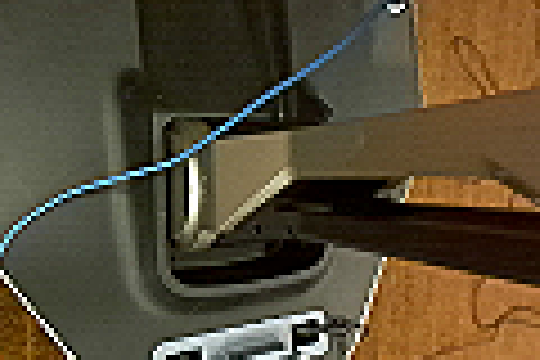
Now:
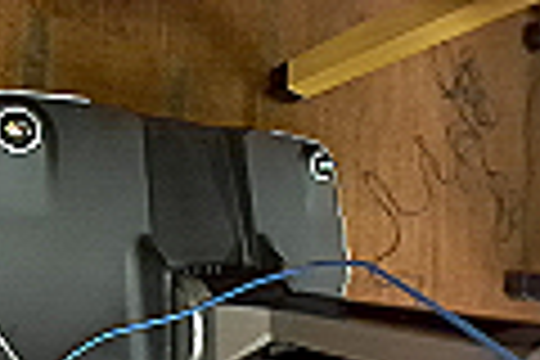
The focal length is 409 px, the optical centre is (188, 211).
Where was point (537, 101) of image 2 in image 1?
out of view
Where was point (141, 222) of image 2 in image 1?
[129, 53]
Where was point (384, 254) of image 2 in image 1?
hidden
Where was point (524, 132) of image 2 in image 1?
out of view
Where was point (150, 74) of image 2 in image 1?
out of view
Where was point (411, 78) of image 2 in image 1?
out of view
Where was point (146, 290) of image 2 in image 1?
[130, 136]
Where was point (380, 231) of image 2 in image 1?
hidden
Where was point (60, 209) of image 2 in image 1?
[7, 24]
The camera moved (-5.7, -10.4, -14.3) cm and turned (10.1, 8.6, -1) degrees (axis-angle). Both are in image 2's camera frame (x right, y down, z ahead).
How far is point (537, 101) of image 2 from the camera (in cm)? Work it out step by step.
In image 1: out of view, so can't triangulate
Estimated depth: about 209.8 cm
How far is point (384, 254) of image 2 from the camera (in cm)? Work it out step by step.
In image 1: hidden, so can't triangulate
Estimated depth: about 134.1 cm
